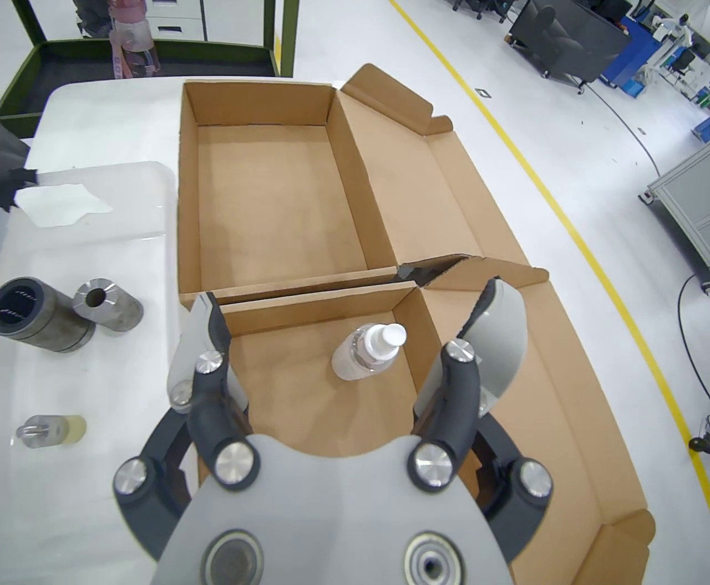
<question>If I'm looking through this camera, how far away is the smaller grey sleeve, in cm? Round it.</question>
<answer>23 centimeters</answer>
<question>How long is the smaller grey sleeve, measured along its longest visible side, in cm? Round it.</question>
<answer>6 centimeters</answer>
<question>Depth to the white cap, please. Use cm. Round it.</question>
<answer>17 centimeters</answer>
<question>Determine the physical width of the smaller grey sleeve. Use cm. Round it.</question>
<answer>4 centimeters</answer>
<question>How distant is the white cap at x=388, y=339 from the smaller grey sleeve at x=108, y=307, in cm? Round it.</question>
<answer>24 centimeters</answer>
